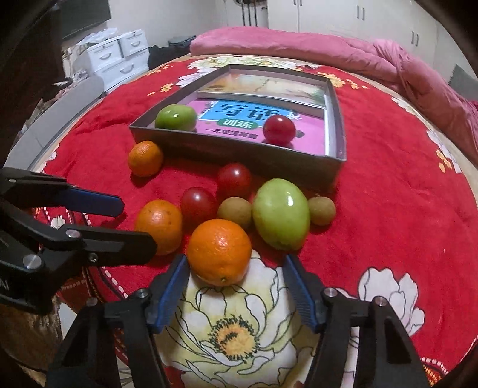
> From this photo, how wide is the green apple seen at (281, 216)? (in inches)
around 1.5 in
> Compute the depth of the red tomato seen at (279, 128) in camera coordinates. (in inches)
around 6.1 in
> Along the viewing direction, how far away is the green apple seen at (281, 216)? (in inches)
around 4.4 in
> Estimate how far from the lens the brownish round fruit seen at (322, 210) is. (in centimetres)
around 12.2 cm
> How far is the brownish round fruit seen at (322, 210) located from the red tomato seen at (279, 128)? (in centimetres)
around 8.6 cm
